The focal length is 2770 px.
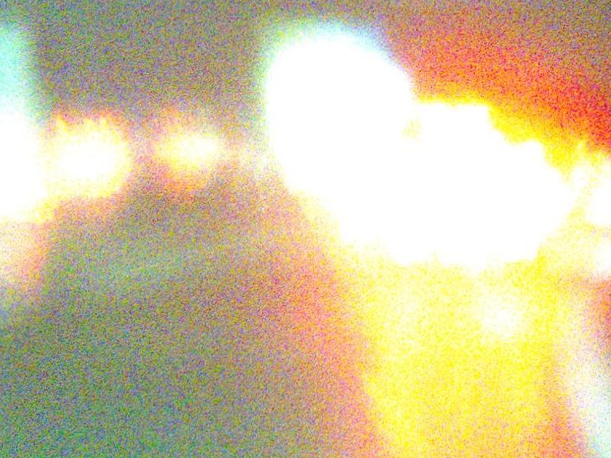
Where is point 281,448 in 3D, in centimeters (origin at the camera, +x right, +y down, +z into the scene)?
(-13, 113, 1429)

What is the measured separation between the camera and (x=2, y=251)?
180 feet

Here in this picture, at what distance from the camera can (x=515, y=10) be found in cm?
5501

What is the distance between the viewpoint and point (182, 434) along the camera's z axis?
48.2 feet

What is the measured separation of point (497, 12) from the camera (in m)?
55.1

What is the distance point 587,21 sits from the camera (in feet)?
180

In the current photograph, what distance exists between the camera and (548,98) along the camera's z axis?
55.2 m

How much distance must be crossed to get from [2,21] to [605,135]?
40.0 ft

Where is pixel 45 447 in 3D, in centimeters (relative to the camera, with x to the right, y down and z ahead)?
(-133, 112, 1422)

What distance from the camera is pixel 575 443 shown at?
47.2ft

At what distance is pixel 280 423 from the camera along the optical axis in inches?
596

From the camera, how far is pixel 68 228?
180 ft

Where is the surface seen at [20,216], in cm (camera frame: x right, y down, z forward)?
(-565, -25, 5479)

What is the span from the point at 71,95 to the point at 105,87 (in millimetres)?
715

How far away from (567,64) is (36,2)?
34.8 ft
